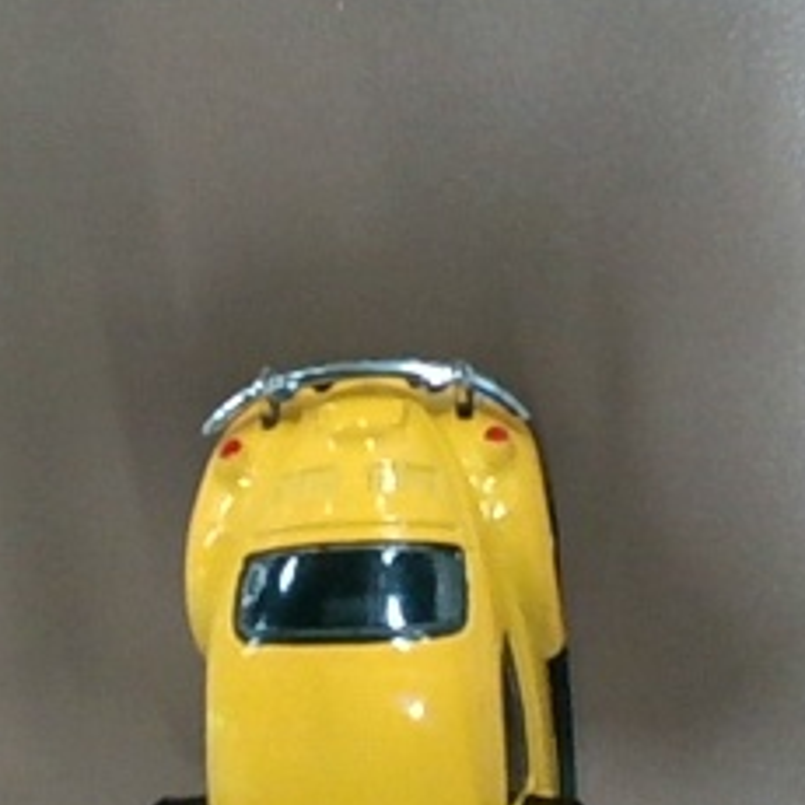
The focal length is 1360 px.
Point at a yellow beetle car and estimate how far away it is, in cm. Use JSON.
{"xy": [372, 530], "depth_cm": 15.0}
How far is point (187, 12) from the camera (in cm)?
17.0
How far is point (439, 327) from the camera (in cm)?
17.2
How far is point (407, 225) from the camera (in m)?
0.171
